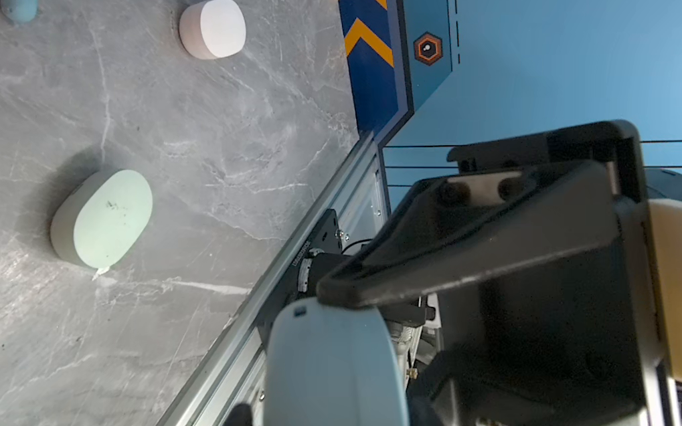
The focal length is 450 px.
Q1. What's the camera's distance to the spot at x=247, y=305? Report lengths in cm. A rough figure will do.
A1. 45 cm

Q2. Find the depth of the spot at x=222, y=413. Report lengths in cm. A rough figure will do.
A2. 42 cm

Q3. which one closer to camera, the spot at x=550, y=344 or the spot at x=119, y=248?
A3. the spot at x=550, y=344

